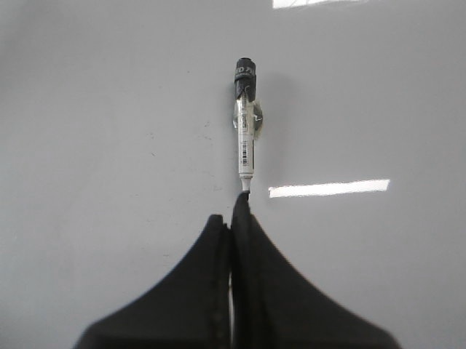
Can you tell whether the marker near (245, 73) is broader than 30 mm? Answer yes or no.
no
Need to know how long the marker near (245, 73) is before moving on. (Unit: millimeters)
128 mm
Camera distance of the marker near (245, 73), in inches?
13.3 in
